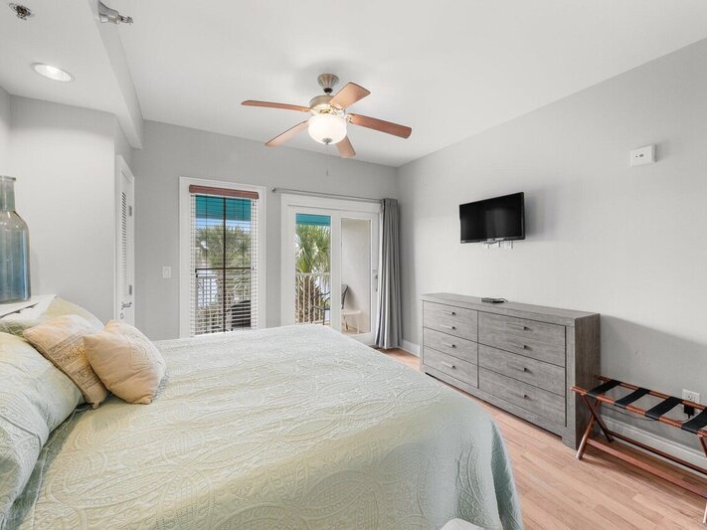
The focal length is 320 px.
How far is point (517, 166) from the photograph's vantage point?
10.1 ft

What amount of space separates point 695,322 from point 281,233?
3.55m

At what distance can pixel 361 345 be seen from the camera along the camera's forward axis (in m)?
2.11

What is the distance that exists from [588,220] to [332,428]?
102 inches

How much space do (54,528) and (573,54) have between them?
10.6 ft

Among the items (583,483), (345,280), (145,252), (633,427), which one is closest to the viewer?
(583,483)

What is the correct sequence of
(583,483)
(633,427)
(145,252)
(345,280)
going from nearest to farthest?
(583,483) → (633,427) → (145,252) → (345,280)

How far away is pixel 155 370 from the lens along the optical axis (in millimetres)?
1361

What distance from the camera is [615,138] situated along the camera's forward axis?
2415 mm

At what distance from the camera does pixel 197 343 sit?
6.86ft

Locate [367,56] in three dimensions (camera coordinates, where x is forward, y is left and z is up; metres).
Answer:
(2.13, -0.09, 1.38)

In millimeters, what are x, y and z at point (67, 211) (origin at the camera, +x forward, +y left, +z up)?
(2150, 1949, 364)

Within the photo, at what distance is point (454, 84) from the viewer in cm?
249

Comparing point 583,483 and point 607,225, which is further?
point 607,225

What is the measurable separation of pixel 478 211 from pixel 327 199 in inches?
71.4

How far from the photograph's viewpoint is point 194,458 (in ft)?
3.06

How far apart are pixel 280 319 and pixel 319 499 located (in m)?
2.97

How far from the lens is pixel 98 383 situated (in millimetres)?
1229

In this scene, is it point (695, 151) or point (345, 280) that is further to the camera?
point (345, 280)

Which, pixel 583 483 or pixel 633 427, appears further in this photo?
pixel 633 427

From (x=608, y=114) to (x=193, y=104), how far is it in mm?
3341

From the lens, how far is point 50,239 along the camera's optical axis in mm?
2117

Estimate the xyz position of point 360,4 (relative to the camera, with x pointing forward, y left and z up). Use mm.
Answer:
(1710, -35, 1383)
